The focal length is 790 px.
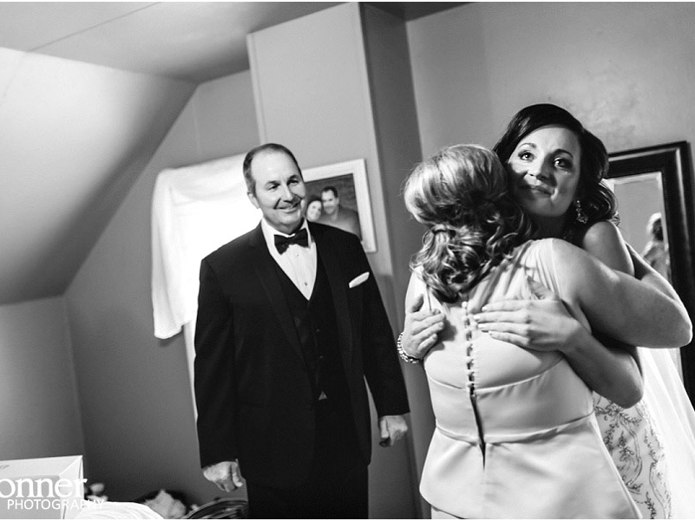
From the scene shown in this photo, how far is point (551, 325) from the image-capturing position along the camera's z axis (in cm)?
151

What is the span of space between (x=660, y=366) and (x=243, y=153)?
6.76 ft

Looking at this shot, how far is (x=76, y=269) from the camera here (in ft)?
12.6

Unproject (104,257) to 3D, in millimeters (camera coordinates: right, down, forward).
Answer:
(-1180, -13, 3806)

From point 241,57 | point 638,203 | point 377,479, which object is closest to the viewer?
point 638,203

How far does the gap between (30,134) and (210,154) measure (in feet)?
2.46

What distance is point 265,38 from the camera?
110 inches

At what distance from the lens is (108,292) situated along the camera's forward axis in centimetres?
377

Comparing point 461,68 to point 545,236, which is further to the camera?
point 461,68

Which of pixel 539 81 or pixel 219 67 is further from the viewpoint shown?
pixel 219 67

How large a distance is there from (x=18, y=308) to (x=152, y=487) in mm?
1051

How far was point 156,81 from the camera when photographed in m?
3.37

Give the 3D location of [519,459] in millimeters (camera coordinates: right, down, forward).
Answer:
(344, 398, 1579)

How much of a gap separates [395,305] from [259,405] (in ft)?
1.92

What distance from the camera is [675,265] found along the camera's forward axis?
7.29 ft

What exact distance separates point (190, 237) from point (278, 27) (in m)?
1.04

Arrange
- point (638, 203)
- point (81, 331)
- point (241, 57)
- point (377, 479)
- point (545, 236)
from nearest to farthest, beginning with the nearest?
point (545, 236) < point (638, 203) < point (377, 479) < point (241, 57) < point (81, 331)

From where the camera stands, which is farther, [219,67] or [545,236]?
[219,67]

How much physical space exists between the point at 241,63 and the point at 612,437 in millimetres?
2237

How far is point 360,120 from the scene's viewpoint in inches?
103

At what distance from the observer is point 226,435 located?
243 cm

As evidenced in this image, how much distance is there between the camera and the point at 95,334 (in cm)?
373

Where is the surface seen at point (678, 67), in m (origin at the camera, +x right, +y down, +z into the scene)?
(0.92, -0.54, 2.19)
